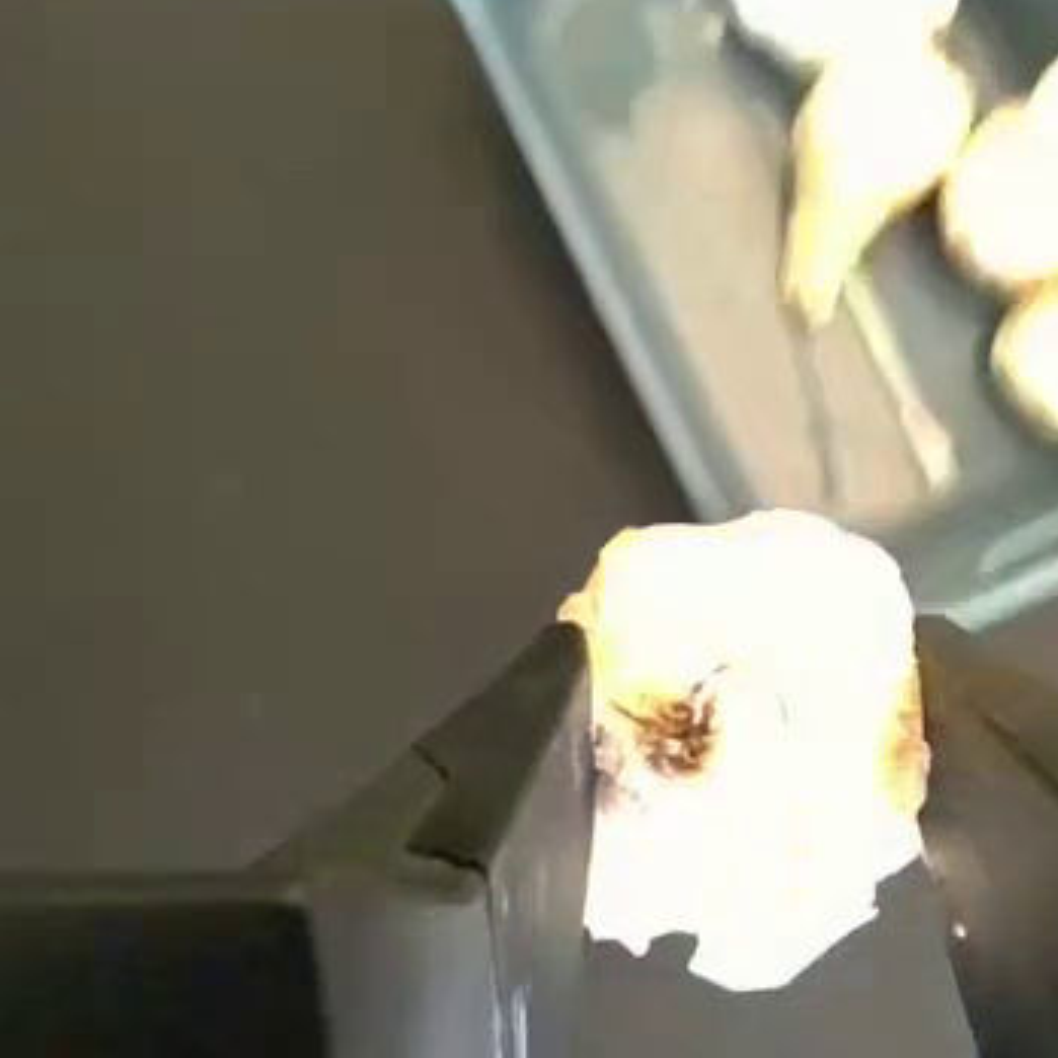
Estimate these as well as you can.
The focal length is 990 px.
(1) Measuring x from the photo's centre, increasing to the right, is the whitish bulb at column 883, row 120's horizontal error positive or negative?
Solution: positive
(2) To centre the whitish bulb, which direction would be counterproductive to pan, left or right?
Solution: left
